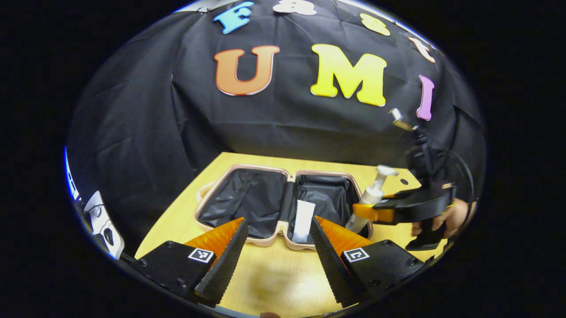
depth reading for point (362, 147) (centimeters)	57.4
range to point (367, 79) (centimeters)	39.9
camera range to point (172, 208) (centimeters)	32.3
line length point (299, 98) to point (324, 69) (centimeters)	17.9
point (299, 98) camera depth (centimeters)	51.1
